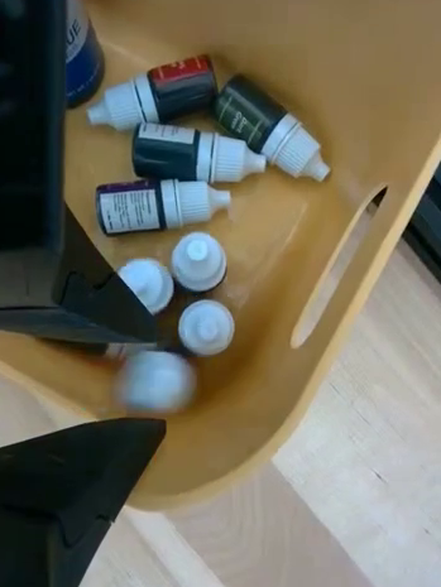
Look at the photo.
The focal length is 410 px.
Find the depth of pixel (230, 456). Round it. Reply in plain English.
I'd say 3 in.
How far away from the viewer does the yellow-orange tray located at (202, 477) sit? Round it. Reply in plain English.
About 3 in.
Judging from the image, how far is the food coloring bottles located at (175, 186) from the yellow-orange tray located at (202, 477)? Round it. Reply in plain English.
About 4 in apart.
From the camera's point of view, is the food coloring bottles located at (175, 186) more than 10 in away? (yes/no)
no
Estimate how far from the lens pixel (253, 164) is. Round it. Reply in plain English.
Approximately 6 in.
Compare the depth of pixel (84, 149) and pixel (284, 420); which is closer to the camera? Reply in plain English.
Pixel (284, 420), by the look of it.
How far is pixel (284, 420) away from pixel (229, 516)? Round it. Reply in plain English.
Close to 4 in.
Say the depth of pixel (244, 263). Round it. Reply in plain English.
Pixel (244, 263) sits about 6 in away.
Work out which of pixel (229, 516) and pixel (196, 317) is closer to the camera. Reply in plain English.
Pixel (196, 317).
